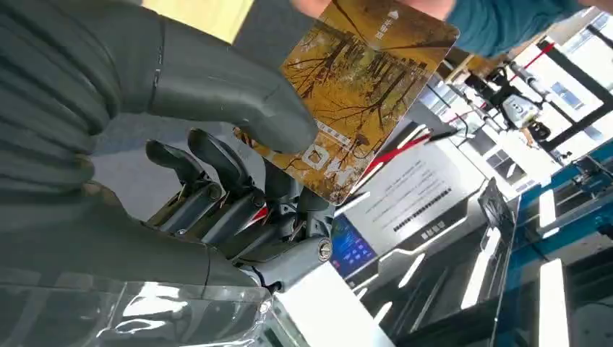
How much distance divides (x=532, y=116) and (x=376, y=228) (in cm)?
379.2

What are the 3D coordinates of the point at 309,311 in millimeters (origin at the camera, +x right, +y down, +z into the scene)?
(18, 1351, 3097)

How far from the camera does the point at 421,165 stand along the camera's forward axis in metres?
6.19

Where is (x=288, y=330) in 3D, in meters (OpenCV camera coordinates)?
(-0.185, 1.499, 3.015)

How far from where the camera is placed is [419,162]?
20.395ft

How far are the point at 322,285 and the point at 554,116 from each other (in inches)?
181.57

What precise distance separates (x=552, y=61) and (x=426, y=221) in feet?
10.81

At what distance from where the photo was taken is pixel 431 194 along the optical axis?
608.0 cm

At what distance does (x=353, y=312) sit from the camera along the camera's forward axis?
338.1 centimetres

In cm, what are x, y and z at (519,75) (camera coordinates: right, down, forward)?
(243.1, -115.3, 354.6)

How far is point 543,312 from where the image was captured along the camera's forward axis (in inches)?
92.50

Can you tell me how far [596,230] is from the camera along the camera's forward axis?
304.8cm

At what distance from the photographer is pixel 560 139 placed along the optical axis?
4899mm

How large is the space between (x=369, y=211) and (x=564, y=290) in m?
4.26

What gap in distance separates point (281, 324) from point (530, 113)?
3385 millimetres

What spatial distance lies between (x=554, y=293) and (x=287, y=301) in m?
2.26

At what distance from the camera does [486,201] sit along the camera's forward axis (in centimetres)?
425.0

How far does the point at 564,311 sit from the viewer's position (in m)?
2.26
